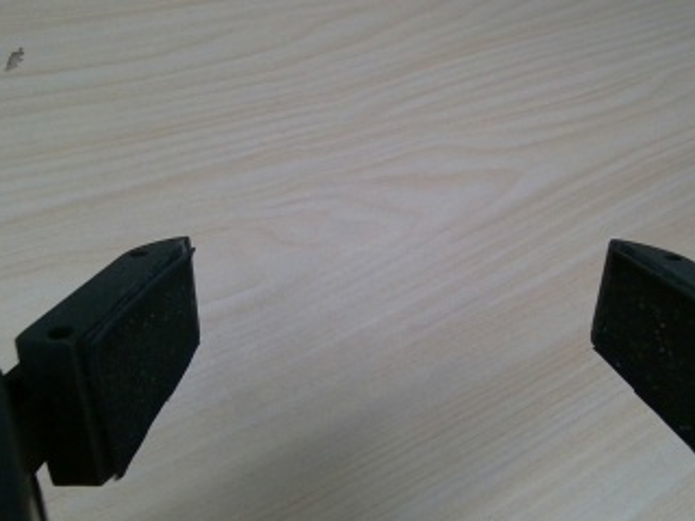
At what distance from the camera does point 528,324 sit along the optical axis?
17.7 cm

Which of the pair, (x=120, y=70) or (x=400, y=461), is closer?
(x=400, y=461)

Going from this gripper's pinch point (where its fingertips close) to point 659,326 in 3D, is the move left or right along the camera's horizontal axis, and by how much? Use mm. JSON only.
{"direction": "right", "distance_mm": 42}

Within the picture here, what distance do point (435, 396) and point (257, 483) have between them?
63mm

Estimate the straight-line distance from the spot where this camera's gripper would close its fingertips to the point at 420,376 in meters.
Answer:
0.060

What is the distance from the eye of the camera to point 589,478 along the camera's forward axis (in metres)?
0.150

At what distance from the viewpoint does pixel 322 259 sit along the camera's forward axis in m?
0.181

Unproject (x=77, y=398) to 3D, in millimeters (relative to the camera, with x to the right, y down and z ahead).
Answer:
(-38, 19, 67)

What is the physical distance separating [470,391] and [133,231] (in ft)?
0.446

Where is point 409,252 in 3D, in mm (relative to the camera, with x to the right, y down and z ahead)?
(25, -3, 187)

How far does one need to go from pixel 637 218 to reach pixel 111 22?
0.271 metres

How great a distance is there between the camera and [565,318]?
18.0 cm

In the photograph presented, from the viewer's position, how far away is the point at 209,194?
0.191 meters

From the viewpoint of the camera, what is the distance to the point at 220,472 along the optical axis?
0.140 metres

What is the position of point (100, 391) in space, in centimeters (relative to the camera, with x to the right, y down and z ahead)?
(-3.6, 1.9, 6.9)

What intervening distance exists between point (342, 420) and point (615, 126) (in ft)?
0.681

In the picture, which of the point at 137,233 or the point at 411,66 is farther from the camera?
the point at 411,66

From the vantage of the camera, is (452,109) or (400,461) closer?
(400,461)

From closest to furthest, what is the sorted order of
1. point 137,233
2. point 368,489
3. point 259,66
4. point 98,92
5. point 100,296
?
point 100,296
point 368,489
point 137,233
point 98,92
point 259,66

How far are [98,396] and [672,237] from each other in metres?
0.231

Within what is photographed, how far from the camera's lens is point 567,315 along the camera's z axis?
18.0 cm

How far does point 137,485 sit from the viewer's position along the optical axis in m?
0.137

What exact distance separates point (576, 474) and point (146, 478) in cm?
13.3

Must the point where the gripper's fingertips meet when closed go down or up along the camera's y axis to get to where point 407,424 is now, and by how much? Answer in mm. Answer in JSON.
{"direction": "down", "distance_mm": 46}

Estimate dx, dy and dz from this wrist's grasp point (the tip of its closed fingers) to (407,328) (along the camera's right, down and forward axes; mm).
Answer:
(8, 17, 57)

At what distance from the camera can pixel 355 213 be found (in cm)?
19.4

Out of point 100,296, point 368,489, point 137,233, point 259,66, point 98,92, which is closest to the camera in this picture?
point 100,296
